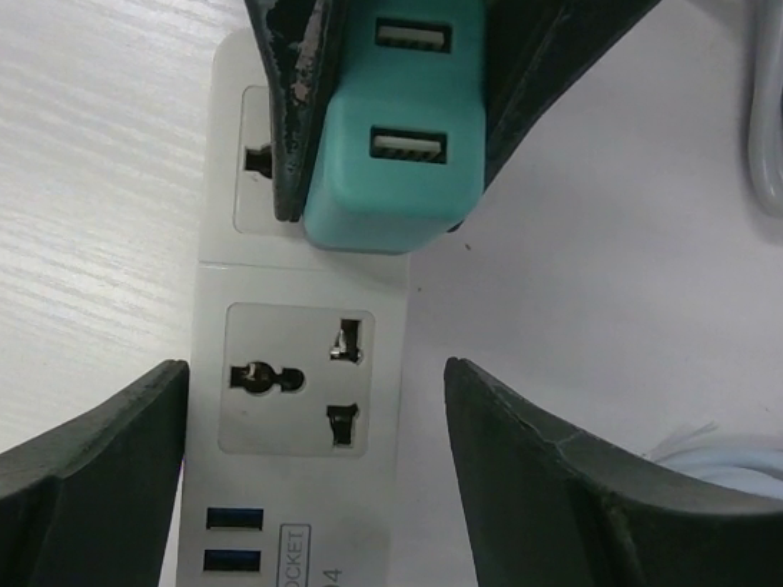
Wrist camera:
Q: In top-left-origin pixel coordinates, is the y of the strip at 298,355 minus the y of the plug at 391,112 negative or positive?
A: Positive
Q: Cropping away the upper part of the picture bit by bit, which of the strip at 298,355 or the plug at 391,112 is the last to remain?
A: The strip
